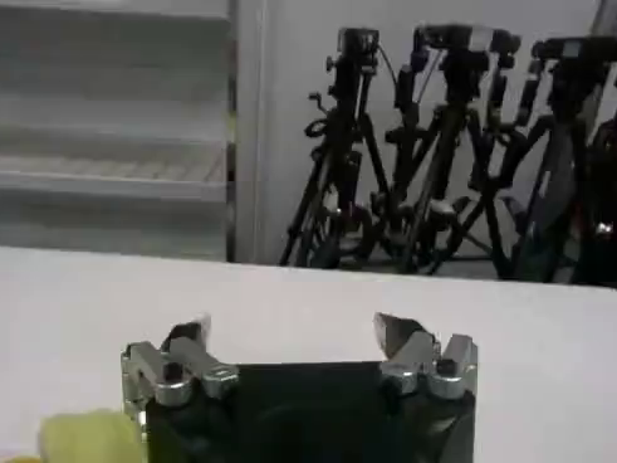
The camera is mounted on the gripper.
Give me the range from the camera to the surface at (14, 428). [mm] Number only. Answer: 247
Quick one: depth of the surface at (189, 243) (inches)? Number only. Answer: 51.1
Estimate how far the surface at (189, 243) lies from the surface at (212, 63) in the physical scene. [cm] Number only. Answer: 53.5
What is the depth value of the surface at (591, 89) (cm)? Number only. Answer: 100.1
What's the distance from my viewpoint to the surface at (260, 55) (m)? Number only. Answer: 1.235
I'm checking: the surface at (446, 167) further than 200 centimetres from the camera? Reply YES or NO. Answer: NO
